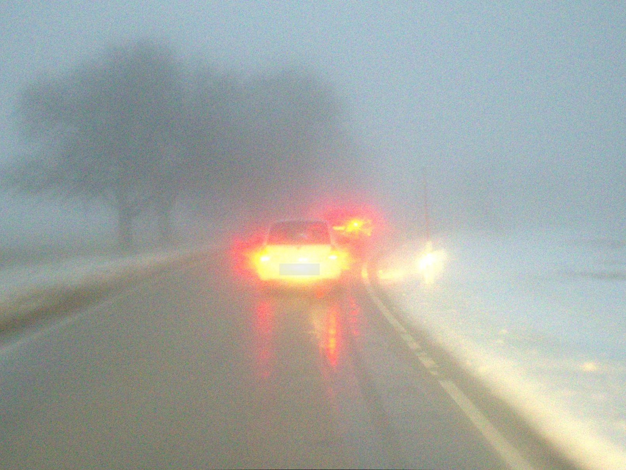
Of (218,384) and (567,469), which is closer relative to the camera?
(567,469)

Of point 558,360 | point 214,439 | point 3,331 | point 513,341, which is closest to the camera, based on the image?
point 214,439

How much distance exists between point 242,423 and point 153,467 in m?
1.73

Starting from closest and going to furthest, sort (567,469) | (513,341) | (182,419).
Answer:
(567,469)
(182,419)
(513,341)

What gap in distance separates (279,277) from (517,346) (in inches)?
389

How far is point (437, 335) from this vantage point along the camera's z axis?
54.9ft

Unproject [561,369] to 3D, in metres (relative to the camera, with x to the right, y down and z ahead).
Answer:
(2.25, 1.21, 12.16)

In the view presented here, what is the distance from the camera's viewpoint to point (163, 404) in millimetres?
10535

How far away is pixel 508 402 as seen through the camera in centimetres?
1097

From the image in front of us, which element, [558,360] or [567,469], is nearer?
[567,469]

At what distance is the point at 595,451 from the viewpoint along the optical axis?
8.28m

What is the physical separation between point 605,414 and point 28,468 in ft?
13.5

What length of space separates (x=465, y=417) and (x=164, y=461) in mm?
2733

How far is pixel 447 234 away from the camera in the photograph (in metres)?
24.0

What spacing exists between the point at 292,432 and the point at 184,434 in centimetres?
78

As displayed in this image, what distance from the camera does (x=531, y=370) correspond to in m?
12.0

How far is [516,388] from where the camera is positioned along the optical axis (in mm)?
11446

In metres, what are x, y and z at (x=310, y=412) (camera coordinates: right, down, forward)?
(-0.02, 1.34, 10.22)

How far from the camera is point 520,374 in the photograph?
11950 mm

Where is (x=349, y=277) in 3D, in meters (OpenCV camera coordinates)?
(0.66, 0.76, 24.00)

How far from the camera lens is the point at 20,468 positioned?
7973mm

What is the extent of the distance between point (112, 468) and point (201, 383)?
13.7 feet

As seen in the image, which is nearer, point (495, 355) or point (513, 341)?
point (495, 355)
